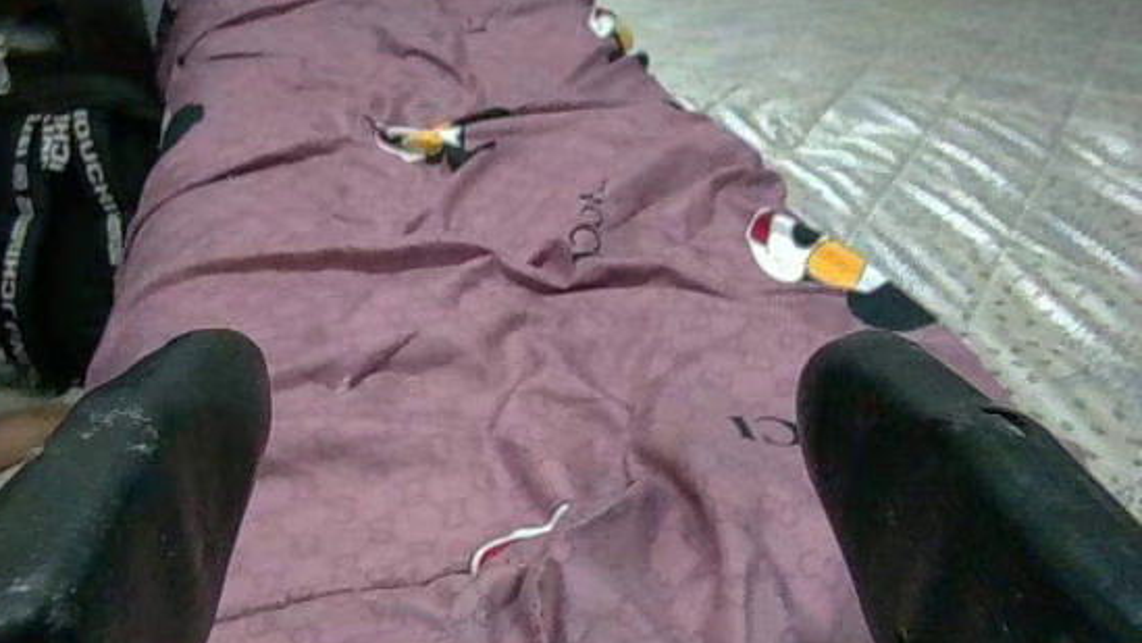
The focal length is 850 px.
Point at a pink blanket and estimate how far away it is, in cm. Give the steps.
Pixel: (510, 336)
Opposite edges: (93, 365), (853, 319)
Size in the image = √((853 - 93)² + (365 - 319)²) = 761 px
Real size ≈ 44.9 cm
Distance from the camera = focal length × real size / size in the image = 850 × 44.9 / 761 = 50.2 cm
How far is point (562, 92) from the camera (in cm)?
76.1
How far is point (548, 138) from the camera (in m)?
0.670
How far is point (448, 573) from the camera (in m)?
0.344
